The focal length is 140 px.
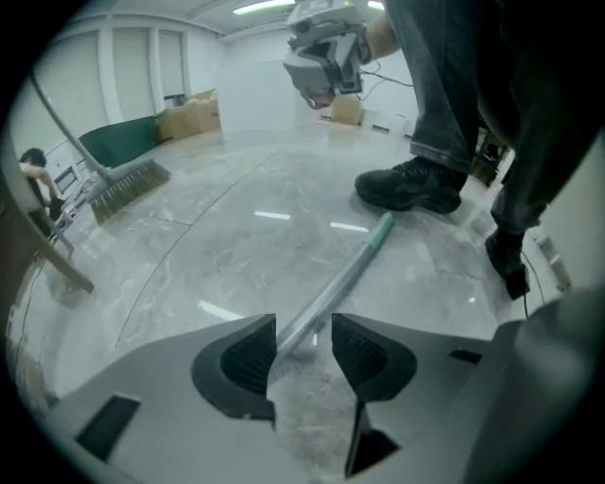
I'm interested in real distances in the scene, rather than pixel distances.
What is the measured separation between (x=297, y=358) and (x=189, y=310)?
0.411 feet

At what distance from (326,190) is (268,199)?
0.126 m

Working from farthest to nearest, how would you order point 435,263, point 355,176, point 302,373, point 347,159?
1. point 347,159
2. point 355,176
3. point 435,263
4. point 302,373

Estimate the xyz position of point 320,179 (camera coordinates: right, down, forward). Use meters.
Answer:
(0.039, -0.160, 0.340)

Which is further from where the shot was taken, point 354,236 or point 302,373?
point 354,236

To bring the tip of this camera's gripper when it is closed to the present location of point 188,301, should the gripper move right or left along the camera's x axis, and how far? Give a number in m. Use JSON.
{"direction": "left", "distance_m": 0.142}

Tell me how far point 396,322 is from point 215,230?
0.278m

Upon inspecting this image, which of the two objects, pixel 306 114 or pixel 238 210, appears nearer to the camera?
pixel 238 210

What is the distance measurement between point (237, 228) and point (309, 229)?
0.112 meters

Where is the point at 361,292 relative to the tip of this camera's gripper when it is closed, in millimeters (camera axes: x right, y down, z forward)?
(56, 4, 43)

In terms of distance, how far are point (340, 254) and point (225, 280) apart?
14.8 cm

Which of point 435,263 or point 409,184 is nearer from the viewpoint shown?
point 435,263

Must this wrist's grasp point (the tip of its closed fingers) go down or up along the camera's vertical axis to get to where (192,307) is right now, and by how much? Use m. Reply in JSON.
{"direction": "down", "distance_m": 0.019}

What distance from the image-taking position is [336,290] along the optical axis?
14.6 cm

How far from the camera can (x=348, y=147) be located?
24.70 inches

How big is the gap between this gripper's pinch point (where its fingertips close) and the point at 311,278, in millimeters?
53

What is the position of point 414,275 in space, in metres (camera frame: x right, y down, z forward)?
(0.152, 0.046, 0.168)

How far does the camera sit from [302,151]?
0.514 m

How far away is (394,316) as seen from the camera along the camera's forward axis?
133 millimetres

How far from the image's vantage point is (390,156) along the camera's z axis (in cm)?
62.0

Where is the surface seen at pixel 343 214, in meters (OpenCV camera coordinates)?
(0.068, -0.051, 0.247)

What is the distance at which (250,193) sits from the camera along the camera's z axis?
0.922 feet

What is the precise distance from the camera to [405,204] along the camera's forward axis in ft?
0.847

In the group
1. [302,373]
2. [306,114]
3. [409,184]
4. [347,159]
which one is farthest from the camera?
[306,114]

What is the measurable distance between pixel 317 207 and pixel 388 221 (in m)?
0.129

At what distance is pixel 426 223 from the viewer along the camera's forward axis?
25.0 cm

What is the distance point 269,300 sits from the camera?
0.466 ft
